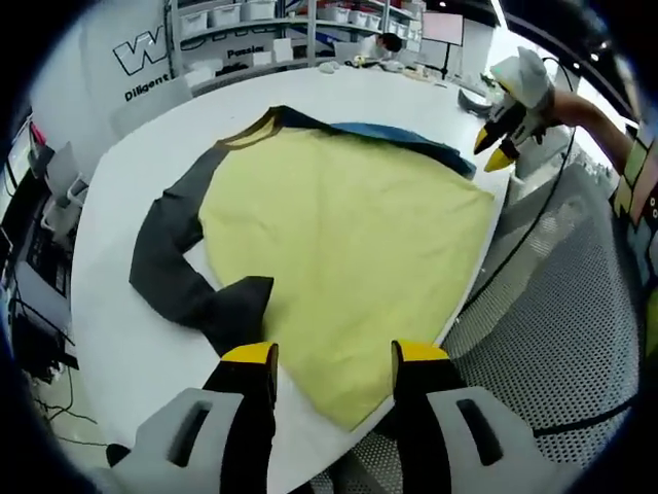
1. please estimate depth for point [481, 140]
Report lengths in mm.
Around 214 millimetres.
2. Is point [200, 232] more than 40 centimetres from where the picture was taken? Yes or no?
No.
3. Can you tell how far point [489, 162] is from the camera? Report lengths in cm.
Approximately 21.1 centimetres.
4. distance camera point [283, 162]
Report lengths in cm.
About 24.6 centimetres from the camera.
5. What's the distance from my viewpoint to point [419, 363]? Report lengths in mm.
It's roughly 80 millimetres from the lens.
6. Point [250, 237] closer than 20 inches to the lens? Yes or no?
Yes.
